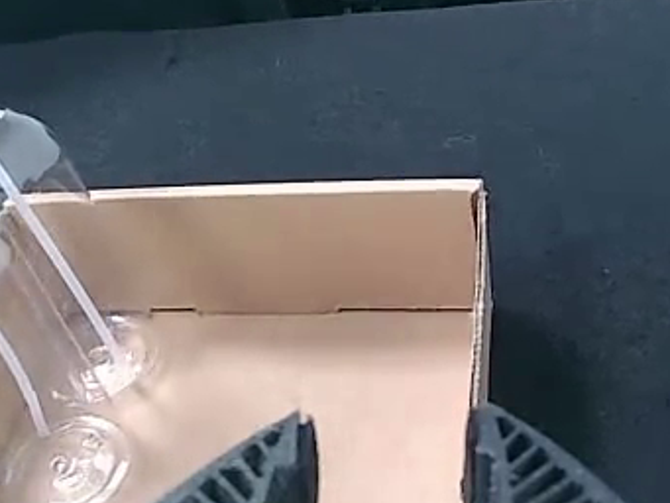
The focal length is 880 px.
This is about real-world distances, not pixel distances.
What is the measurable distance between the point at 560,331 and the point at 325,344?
0.09 metres

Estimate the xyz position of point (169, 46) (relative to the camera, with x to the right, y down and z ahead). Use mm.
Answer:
(-93, -116, 522)

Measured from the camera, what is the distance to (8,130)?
0.901ft

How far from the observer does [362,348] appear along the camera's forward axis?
32.4 centimetres

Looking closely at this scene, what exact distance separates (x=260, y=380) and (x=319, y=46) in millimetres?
232

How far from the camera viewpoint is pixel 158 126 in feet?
1.53

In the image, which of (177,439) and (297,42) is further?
(297,42)

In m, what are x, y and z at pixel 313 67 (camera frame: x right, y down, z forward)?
(-0.011, -0.097, 0.478)

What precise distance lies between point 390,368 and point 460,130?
146 mm

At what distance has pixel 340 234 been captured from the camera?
309 millimetres

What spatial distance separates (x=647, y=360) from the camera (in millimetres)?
298

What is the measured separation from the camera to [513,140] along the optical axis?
0.40m

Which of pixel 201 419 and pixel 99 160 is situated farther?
pixel 99 160

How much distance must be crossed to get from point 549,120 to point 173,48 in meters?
0.23

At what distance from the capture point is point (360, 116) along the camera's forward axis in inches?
17.29

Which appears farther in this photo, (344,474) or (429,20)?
(429,20)

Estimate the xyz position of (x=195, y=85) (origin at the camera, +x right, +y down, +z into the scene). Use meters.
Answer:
(-0.074, -0.088, 0.488)

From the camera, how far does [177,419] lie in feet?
1.04

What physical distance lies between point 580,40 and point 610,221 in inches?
5.21

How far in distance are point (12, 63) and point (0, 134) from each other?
29.2 cm

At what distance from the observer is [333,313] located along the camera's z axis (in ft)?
1.11
